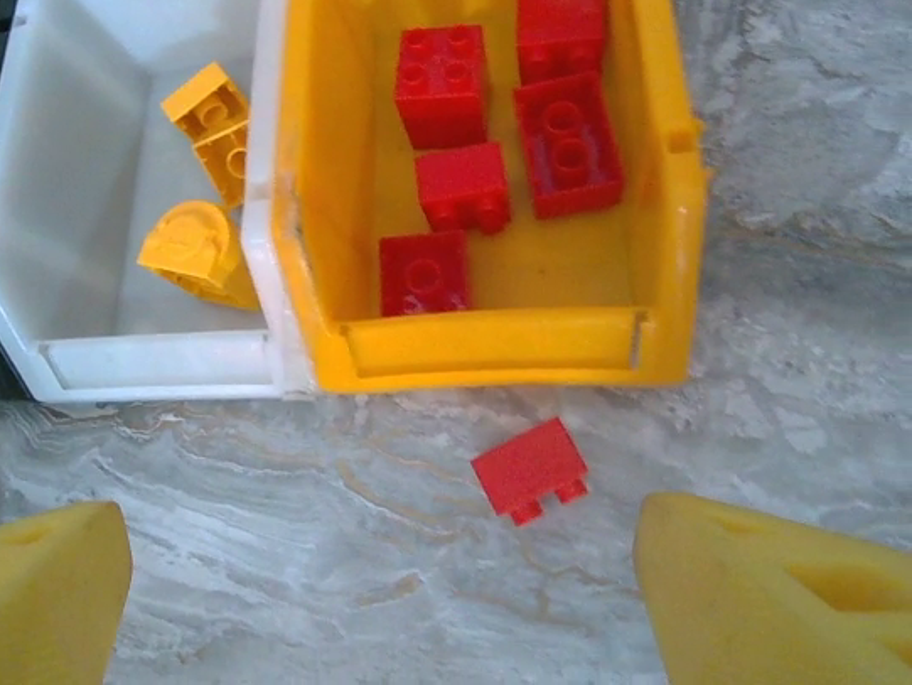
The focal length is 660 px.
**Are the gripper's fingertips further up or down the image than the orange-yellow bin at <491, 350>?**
The gripper's fingertips are further down in the image.

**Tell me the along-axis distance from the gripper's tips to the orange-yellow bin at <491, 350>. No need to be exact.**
Around 4 in forward.

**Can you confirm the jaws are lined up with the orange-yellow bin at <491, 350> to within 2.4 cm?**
no

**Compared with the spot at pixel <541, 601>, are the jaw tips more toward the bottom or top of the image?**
The jaw tips are closer to the top edge than the spot at pixel <541, 601>.

